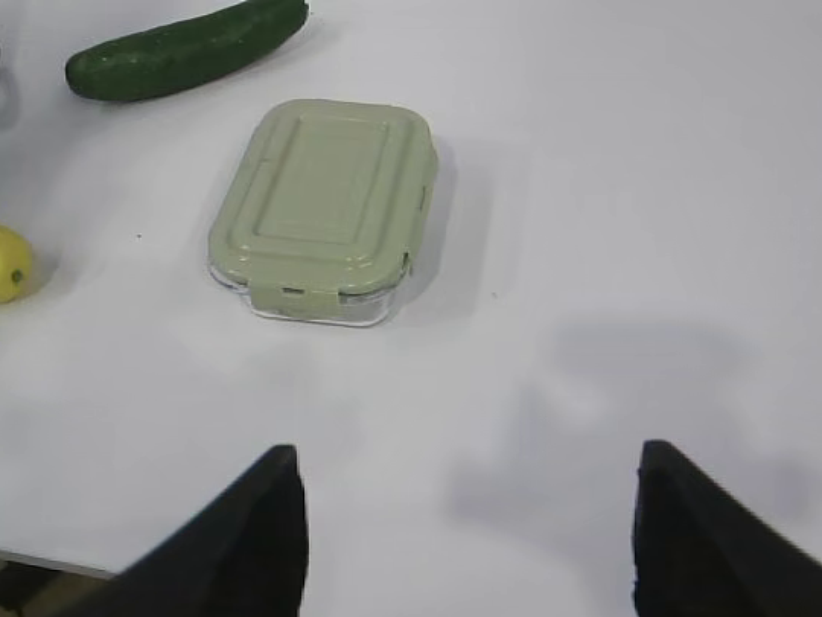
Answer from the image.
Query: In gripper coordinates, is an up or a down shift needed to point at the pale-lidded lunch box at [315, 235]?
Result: down
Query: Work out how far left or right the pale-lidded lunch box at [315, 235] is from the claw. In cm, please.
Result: 7.2 left
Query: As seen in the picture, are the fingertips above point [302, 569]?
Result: yes
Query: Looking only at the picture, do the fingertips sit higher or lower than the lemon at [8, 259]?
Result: lower
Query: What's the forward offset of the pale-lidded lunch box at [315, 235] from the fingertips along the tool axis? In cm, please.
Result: 27.0
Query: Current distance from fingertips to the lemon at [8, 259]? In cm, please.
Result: 38.2
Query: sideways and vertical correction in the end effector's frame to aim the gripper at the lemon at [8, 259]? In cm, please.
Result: 24.0 left / 5.5 down
